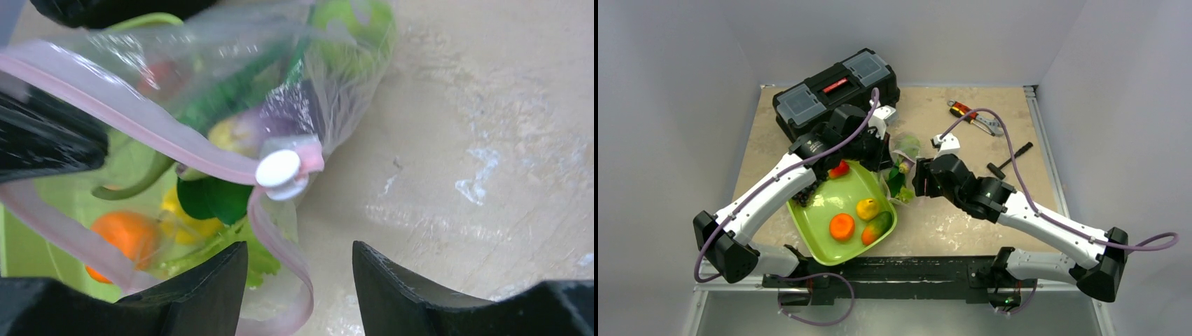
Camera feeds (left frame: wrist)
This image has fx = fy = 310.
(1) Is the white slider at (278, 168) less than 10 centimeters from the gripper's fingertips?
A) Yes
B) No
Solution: A) Yes
